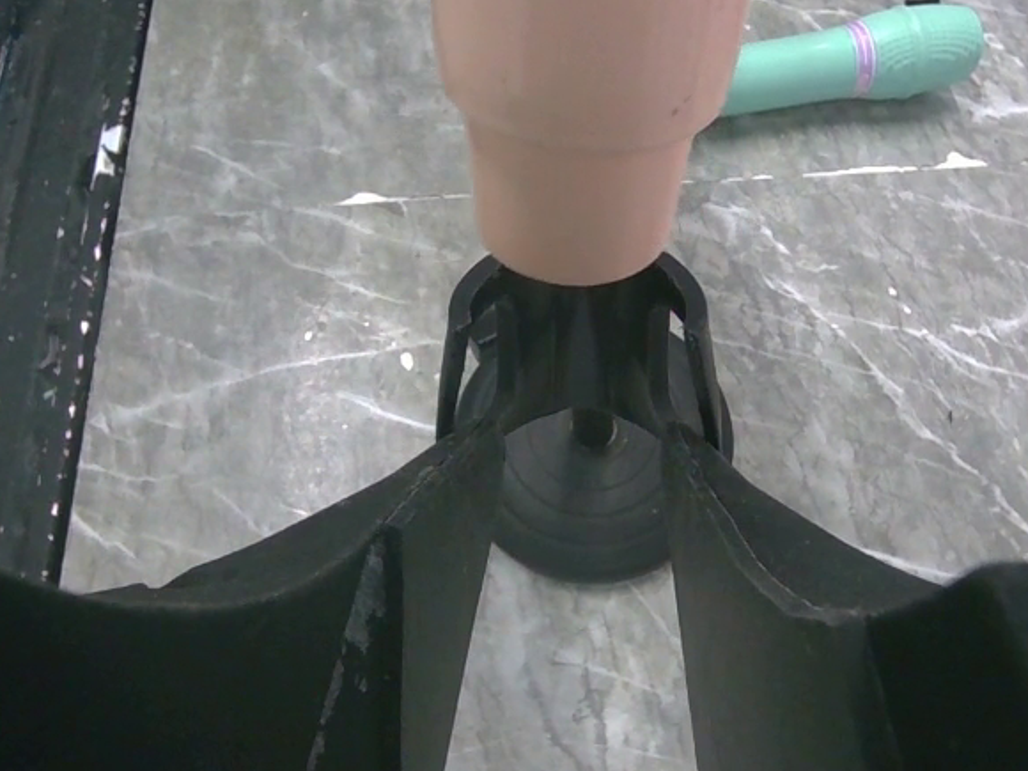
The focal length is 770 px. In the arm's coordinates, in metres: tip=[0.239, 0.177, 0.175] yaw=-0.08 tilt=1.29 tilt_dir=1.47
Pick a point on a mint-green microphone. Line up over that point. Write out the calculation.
Mint-green microphone: pixel (908, 50)
Going straight down, the gripper lands at: (563, 564)
Offset right in the image ~ 0.165 m
Offset up in the image ~ 0.244 m
Image right, in the arm's axes = (cos(yaw), sin(yaw)) = (cos(-0.08), sin(-0.08)) = (0.997, -0.080)
Image up, in the arm's axes = (-sin(yaw), cos(yaw)) = (0.080, 0.997)
Move = offset right * image right + offset up * image up = 0.165 * (0.997, -0.080) + 0.244 * (0.080, 0.997) = (0.184, 0.230) m
New position = tip + move = (0.239, 0.177) + (0.184, 0.230) = (0.423, 0.407) m
Distance to move = sqrt(0.184**2 + 0.230**2) = 0.295 m
Lined up already (within 0.02 m)? 0.295 >= 0.02, so no
